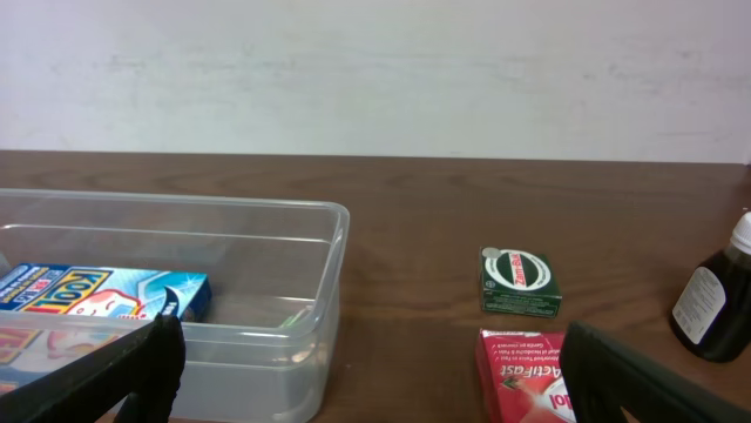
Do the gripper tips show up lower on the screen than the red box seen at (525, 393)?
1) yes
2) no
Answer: 2
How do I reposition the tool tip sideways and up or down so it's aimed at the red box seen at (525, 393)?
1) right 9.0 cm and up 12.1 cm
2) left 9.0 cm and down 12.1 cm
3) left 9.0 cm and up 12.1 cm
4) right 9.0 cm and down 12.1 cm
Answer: 4
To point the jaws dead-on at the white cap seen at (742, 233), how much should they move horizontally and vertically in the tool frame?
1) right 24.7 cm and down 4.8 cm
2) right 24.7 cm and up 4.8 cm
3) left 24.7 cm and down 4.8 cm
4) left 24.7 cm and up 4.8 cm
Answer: 1
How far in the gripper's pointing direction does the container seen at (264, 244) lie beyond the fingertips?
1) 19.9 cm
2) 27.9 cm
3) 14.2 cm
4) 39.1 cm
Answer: 1
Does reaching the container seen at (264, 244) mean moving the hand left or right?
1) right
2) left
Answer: 2
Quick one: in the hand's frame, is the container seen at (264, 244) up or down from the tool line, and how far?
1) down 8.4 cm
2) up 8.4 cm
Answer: 1
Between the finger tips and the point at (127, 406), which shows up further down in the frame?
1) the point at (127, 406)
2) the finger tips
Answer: 1
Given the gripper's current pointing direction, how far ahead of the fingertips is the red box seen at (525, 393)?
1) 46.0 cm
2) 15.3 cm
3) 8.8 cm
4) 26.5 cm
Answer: 3
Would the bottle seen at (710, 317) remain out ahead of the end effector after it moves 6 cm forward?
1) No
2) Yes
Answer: 2
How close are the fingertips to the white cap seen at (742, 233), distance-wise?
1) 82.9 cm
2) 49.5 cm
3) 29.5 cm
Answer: 3
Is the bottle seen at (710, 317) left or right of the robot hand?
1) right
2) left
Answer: 1
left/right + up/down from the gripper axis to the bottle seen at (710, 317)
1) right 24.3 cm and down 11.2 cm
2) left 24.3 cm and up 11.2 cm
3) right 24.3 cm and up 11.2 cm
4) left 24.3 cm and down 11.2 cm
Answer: 1
